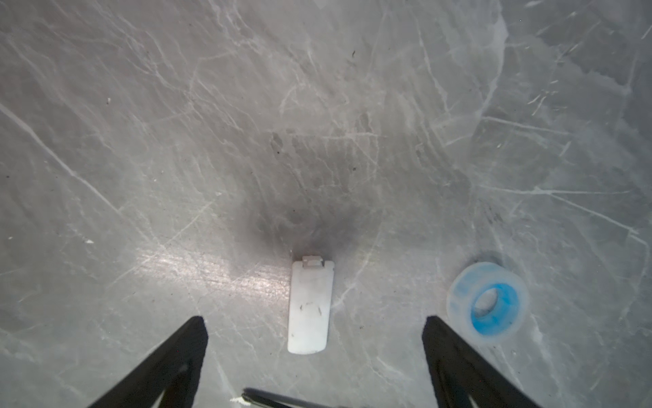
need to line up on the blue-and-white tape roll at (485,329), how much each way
114 millimeters right / 55 millimeters down

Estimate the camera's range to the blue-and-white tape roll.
153 millimeters

